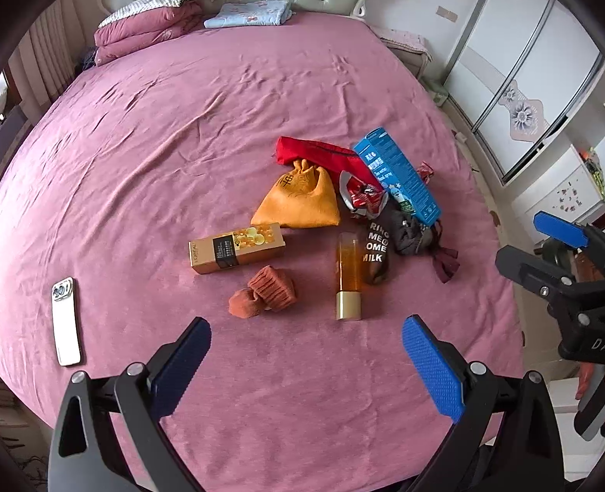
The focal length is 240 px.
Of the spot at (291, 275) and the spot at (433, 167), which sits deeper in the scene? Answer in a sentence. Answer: Looking at the spot at (291, 275) and the spot at (433, 167), the one further back is the spot at (433, 167).
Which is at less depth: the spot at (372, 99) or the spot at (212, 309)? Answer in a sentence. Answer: Measured from the camera, the closer of the spot at (372, 99) and the spot at (212, 309) is the spot at (212, 309).
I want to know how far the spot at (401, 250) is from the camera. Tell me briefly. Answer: The depth of the spot at (401, 250) is 34.3 cm.
